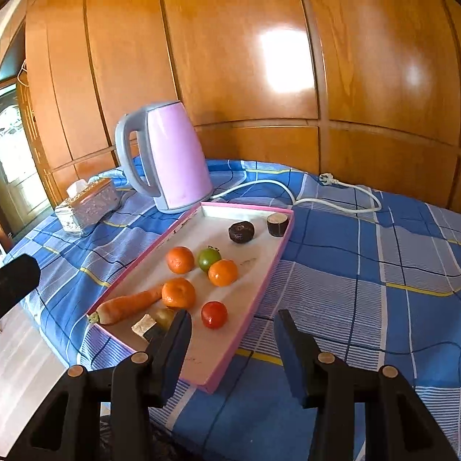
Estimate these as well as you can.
Of the silver tissue box near (82, 211) and the carrot near (112, 312), the more distant from the viewpoint is the silver tissue box.
